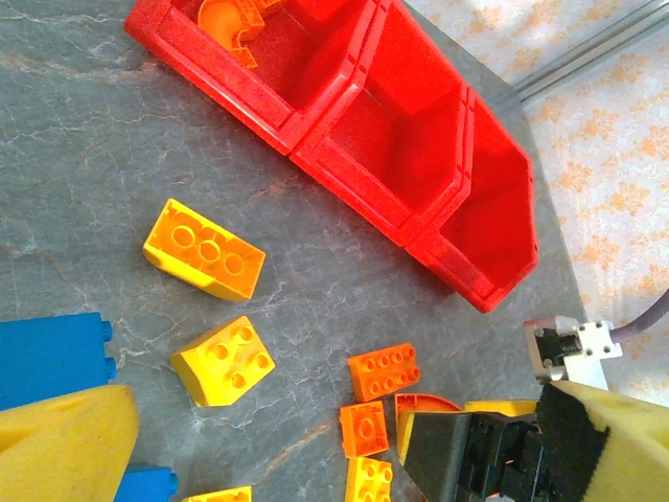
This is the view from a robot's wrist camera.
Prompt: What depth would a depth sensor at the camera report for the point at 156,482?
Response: 0.169 m

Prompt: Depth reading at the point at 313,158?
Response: 0.284 m

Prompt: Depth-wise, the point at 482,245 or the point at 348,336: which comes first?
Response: the point at 348,336

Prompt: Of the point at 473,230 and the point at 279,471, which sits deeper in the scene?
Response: the point at 473,230

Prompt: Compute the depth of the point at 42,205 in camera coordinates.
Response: 0.200 m

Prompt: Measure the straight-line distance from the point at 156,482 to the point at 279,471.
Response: 0.087 m

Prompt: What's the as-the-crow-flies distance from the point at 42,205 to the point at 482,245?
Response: 0.373 m

